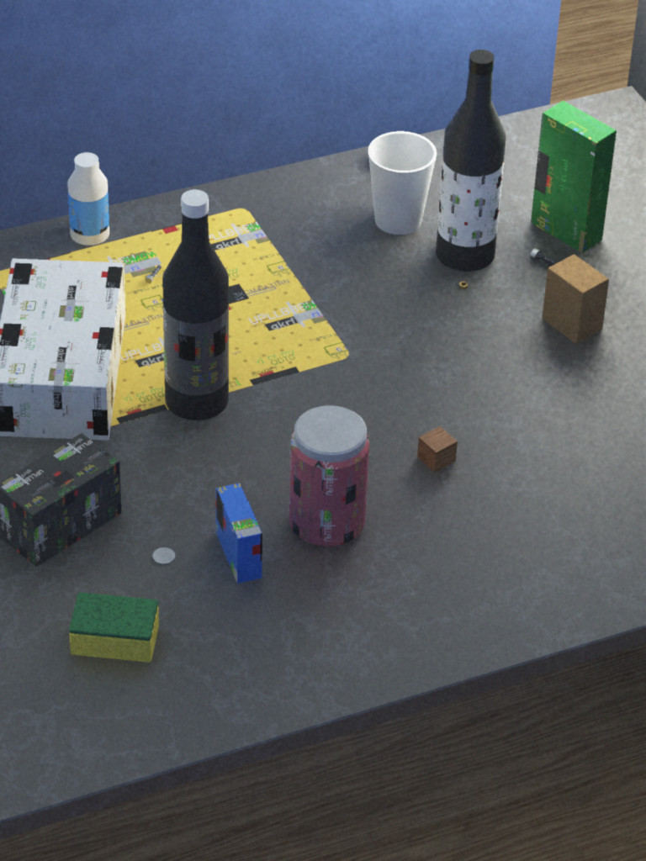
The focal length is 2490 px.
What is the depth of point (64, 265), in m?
3.019
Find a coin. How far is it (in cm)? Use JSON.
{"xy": [163, 556], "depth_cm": 277.9}
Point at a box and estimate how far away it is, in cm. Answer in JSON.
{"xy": [60, 348], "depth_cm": 290.6}
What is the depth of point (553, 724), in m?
3.412
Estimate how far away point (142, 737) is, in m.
2.588
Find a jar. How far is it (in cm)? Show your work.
Pixel: (328, 476)
Endpoints: (327, 546), (330, 405)
Size in the image = sqrt((330 - 327)^2 + (546 - 405)^2) = 141 px
True size: about 16.1 cm
Distance from the camera = focal length * true size / size in the image = 2490 * 16.1 / 141 = 284.3 cm
